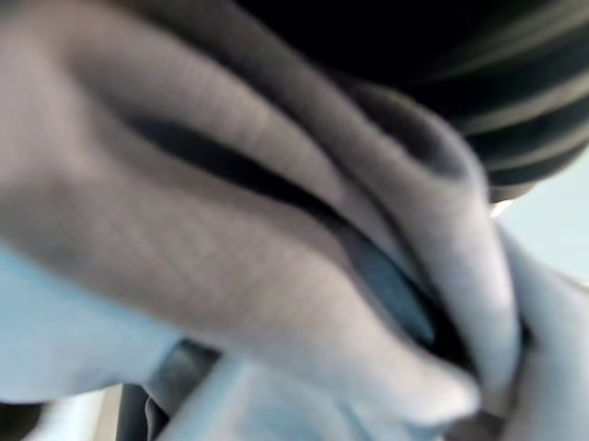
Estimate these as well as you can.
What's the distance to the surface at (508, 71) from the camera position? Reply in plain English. 7.0 cm from the camera.
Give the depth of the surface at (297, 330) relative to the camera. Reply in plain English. Somewhere near 5.1 cm.
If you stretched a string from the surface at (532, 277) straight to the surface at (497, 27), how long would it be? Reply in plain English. Roughly 5.6 cm.
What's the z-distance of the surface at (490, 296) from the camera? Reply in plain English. Maybe 5.8 cm.
